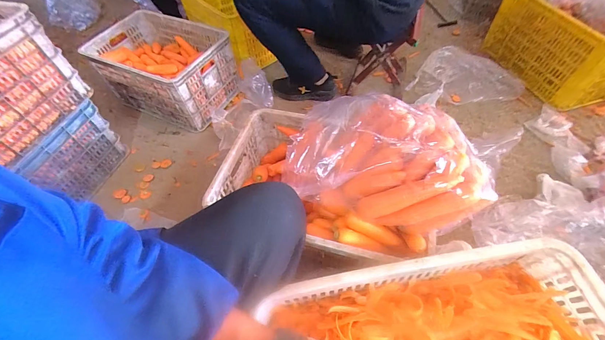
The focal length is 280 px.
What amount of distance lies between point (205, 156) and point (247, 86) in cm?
36.1

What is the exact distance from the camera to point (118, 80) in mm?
1150

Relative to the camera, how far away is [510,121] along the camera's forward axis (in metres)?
1.143

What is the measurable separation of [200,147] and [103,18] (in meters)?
1.324

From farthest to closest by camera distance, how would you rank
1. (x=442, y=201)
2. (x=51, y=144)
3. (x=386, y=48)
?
(x=386, y=48) → (x=51, y=144) → (x=442, y=201)

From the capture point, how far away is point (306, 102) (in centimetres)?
121.9

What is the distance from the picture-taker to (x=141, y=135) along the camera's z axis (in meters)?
1.209

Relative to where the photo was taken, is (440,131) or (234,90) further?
(234,90)

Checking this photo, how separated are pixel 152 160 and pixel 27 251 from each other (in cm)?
100.9

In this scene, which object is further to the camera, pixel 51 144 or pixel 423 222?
pixel 51 144

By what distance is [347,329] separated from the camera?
0.512m

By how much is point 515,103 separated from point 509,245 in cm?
90.0

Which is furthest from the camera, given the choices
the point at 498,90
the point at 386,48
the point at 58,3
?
the point at 58,3

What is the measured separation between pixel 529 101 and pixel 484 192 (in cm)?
96.0

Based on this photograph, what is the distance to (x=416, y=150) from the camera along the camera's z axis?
50.2 cm

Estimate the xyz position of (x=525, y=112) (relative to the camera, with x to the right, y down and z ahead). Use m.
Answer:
(0.911, -0.236, 1.137)

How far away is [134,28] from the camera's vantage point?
1233 millimetres

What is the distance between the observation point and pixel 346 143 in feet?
1.752

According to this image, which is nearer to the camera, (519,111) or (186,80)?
(186,80)

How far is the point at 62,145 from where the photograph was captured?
90.1cm

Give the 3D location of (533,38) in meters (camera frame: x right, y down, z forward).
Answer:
(0.966, -0.553, 1.163)

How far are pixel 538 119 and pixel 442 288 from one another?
93.8cm

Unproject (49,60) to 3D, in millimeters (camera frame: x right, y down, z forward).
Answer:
(-733, -316, 810)
